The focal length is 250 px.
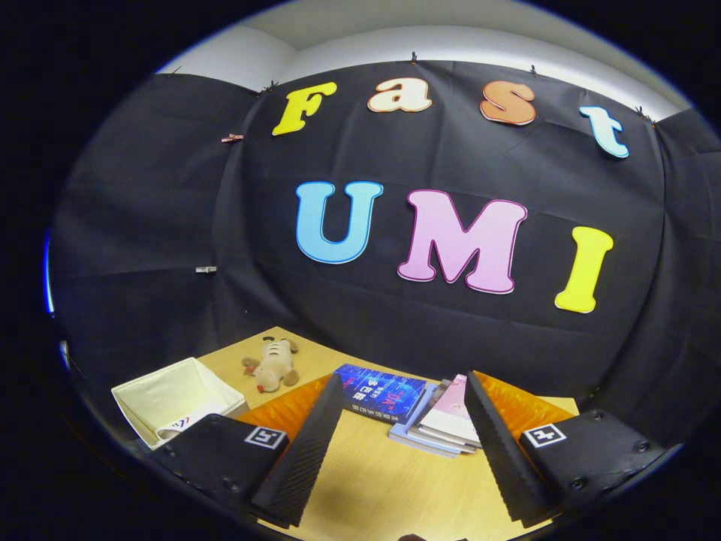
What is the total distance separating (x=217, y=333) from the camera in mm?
1141

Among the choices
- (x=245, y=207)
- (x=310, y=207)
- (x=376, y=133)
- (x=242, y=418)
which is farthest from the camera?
(x=245, y=207)

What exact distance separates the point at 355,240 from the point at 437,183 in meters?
0.339

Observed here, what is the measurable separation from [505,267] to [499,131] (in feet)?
1.677

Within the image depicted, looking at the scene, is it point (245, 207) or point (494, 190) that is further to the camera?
point (245, 207)

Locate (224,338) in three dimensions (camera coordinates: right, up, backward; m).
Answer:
(-0.754, -0.398, -1.147)

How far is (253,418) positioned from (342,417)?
1.734 ft

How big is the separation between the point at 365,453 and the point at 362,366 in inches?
15.17

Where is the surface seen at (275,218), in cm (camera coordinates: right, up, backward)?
(-37.3, 25.4, -99.8)

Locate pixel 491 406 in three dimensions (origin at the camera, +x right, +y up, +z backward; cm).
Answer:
(6.0, -7.6, -8.9)

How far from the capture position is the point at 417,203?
712 millimetres

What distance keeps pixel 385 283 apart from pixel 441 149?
0.531m

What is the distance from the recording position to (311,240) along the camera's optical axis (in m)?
0.914

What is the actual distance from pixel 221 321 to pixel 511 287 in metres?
1.326

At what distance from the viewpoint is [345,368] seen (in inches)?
26.70

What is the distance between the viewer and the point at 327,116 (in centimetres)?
83.4

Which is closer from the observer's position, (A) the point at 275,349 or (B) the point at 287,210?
(A) the point at 275,349

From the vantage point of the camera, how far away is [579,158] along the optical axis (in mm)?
457

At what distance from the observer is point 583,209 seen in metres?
0.482

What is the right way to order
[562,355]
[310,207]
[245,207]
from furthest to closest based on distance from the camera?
[245,207] → [310,207] → [562,355]

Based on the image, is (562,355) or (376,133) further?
(376,133)

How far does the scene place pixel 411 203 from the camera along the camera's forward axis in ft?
2.366

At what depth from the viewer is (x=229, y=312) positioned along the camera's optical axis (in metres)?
1.156
